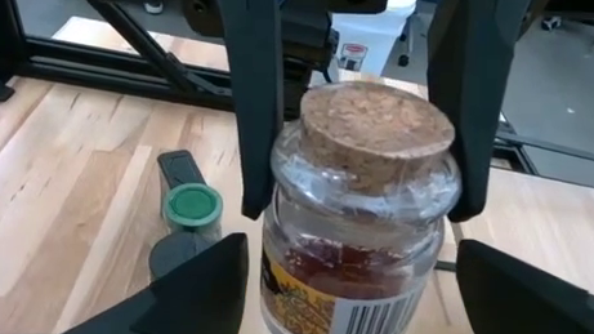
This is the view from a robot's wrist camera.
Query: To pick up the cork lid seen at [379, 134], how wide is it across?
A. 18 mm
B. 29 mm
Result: B.
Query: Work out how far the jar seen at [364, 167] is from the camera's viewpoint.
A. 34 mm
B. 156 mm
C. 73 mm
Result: C.
